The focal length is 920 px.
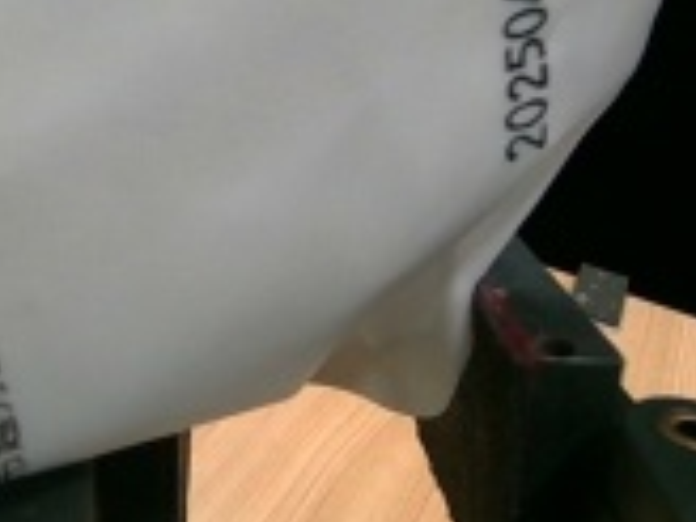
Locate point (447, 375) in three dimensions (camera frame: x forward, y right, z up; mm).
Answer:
(84, 8, -10)

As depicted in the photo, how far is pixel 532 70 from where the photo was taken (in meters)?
0.065

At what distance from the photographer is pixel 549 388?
0.246 feet

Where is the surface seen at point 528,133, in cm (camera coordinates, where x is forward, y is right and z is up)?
(6.7, 1.2, 0.9)

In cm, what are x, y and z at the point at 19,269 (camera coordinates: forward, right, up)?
(5.5, -2.0, -0.1)

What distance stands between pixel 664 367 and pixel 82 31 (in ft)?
1.135

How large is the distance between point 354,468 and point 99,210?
0.764ft

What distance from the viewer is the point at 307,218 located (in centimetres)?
6.1

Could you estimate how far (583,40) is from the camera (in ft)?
0.216

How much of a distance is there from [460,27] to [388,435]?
0.244 meters

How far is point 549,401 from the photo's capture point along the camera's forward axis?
7.5 cm

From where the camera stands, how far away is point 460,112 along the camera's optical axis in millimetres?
64

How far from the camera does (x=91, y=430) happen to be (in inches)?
2.50

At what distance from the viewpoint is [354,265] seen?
0.065 m

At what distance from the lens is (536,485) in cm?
7.8

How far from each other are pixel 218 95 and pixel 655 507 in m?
0.042

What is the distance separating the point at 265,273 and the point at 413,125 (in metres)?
0.014

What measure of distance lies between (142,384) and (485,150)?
0.029 m
